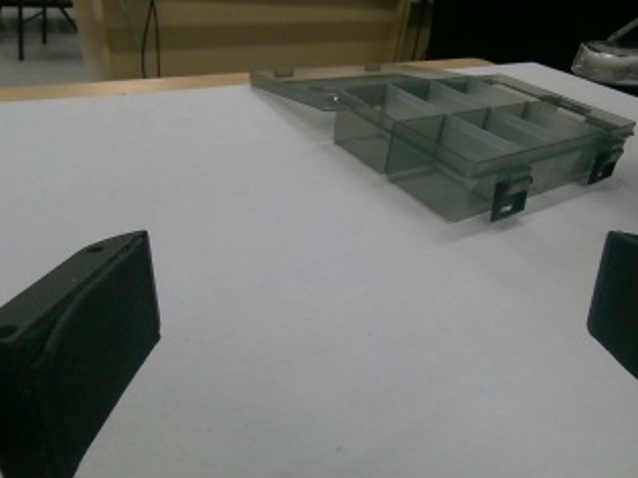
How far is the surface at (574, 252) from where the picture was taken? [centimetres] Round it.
25 cm.
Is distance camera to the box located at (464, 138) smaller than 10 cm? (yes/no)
No
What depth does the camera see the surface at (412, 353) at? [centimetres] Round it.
18 cm or so.
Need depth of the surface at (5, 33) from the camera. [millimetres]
The camera is 2917 mm from the surface at (5, 33).
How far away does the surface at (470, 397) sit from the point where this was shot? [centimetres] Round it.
16 cm, roughly.
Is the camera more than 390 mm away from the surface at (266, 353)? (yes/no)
No
